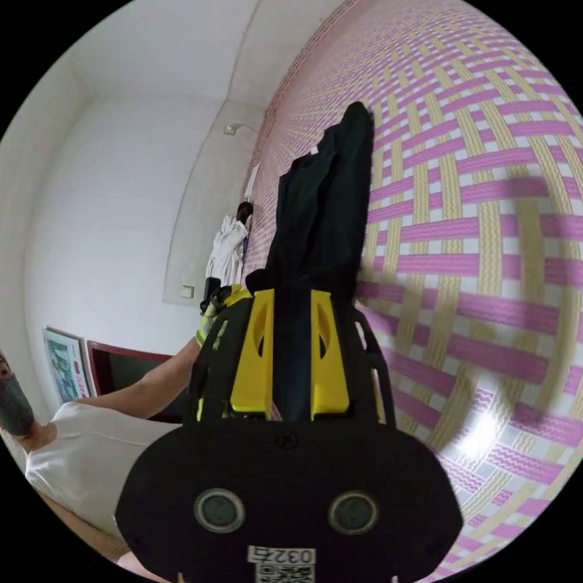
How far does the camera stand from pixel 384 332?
0.12 m

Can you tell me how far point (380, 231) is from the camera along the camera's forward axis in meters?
0.14

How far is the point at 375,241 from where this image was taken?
0.444ft

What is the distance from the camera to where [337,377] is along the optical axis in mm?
67

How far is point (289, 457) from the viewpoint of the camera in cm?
3.9

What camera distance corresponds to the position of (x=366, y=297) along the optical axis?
5.36 inches

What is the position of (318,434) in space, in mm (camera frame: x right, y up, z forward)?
(7, -41, 44)

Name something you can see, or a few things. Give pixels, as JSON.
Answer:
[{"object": "shirt", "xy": [322, 212]}, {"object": "white garment", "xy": [227, 252]}, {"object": "person", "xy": [88, 446]}]

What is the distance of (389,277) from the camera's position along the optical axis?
0.12 m

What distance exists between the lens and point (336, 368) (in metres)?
0.07

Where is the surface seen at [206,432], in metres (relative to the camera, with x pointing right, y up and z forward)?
(-0.025, -0.041, 0.043)
